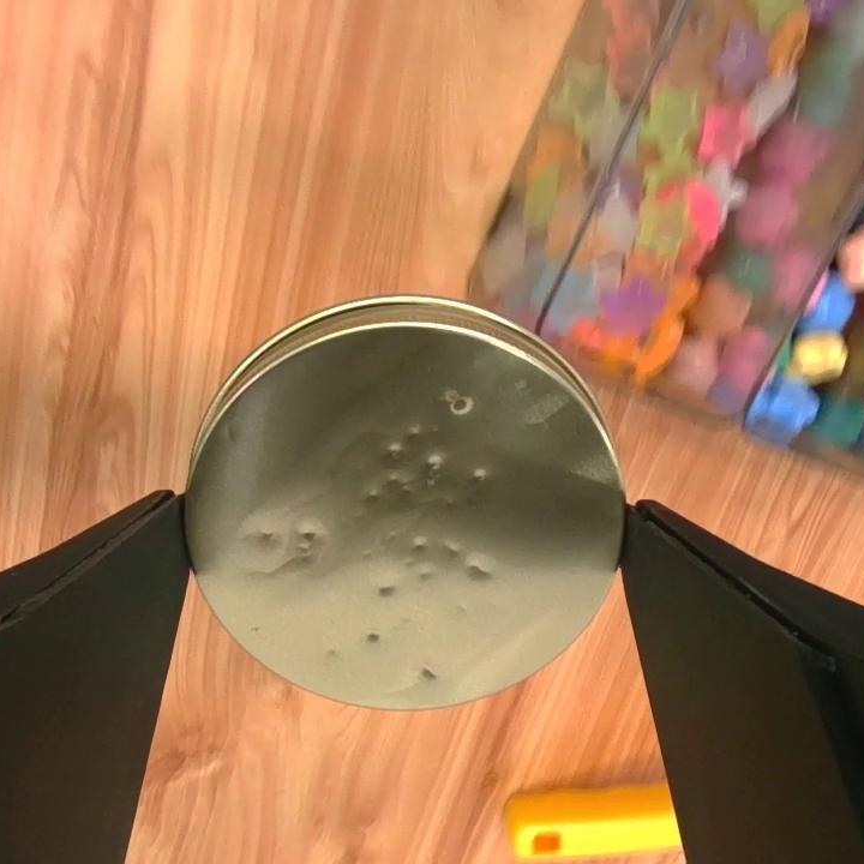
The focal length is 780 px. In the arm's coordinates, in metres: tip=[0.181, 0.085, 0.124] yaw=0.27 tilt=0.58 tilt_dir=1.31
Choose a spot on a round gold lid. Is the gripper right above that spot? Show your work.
Round gold lid: at (405, 501)
Going straight down, the gripper lands at: (405, 518)
Offset right in the image ≈ -0.003 m
Offset up in the image ≈ 0.009 m
Image right, in the arm's axes = (cos(yaw), sin(yaw)) = (cos(0.27), sin(0.27)) = (0.964, 0.267)
Image up, in the arm's axes = (-sin(yaw), cos(yaw)) = (-0.267, 0.964)
Move = offset right * image right + offset up * image up = -0.003 * (0.964, 0.267) + 0.009 * (-0.267, 0.964) = (-0.005, 0.008) m
Target = tip + move = (0.181, 0.085) + (-0.005, 0.008) = (0.176, 0.093) m
Length of the move = sqrt((-0.005)^2 + 0.008^2) = 0.009 m
Lined up (within 0.02 m)? 0.009 < 0.02, so yes
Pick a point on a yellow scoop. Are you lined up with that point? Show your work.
Yellow scoop: at (598, 820)
Going straight down, the gripper lands at: (405, 518)
Offset right in the image ≈ 0.116 m
Offset up in the image ≈ -0.225 m
Image right, in the arm's axes = (cos(yaw), sin(yaw)) = (cos(0.27), sin(0.27)) = (0.964, 0.267)
Image up, in the arm's axes = (-sin(yaw), cos(yaw)) = (-0.267, 0.964)
Move = offset right * image right + offset up * image up = 0.116 * (0.964, 0.267) + (-0.225) * (-0.267, 0.964) = (0.172, -0.186) m
Target = tip + move = (0.181, 0.085) + (0.172, -0.186) = (0.353, -0.101) m
Length of the move = sqrt(0.172^2 + (-0.186)^2) = 0.253 m
Lined up (within 0.02 m)? 0.253 >= 0.02, so no
